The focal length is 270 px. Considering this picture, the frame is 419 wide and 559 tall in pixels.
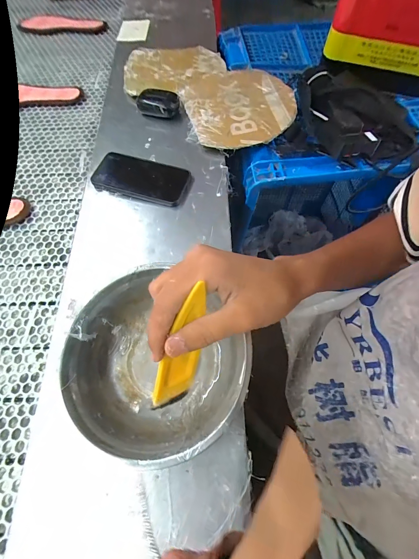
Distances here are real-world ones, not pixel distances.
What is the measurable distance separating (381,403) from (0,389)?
45.4 cm

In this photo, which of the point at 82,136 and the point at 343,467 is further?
the point at 82,136

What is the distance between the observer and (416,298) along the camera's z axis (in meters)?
0.220

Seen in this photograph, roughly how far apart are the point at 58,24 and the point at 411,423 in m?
1.144

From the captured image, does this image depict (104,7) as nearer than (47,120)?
No

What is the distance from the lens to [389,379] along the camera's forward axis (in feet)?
0.858

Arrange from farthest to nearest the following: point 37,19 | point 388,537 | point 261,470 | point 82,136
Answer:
point 37,19 → point 82,136 → point 261,470 → point 388,537

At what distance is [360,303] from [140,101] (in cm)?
53.2

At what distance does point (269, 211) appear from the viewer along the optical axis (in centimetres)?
125.0

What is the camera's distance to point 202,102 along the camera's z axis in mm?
523

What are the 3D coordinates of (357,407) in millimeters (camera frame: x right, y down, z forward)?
(171, 148, 313)

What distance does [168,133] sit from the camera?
521 mm

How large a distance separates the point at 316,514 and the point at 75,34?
107.6 centimetres

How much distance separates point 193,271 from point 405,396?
224mm

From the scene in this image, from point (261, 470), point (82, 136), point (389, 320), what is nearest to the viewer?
point (389, 320)

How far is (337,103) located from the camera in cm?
50.6

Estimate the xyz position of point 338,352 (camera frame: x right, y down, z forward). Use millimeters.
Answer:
(159, 90, 334)

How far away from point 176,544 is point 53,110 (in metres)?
0.769

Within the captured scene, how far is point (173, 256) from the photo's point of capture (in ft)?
1.332

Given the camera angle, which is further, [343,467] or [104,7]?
[104,7]

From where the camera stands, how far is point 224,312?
0.194 metres

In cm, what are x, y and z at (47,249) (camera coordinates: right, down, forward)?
(-26.4, -4.9, 44.1)

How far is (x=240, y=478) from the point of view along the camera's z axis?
28.5 centimetres
